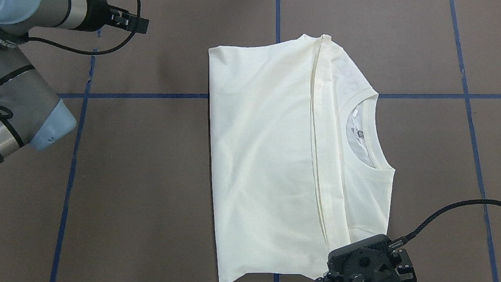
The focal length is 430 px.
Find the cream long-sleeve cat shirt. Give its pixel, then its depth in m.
(302, 177), 0.826 m
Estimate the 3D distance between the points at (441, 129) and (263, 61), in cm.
39.5
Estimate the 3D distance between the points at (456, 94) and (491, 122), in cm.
9.2
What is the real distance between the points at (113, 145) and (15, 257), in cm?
26.2
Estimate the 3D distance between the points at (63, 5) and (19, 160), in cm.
37.8
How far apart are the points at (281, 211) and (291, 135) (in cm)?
15.5
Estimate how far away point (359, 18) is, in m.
0.974
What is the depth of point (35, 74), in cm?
63.0
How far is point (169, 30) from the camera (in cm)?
95.2
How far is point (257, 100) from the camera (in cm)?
88.1
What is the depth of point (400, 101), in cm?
89.7
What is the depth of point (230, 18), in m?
0.971
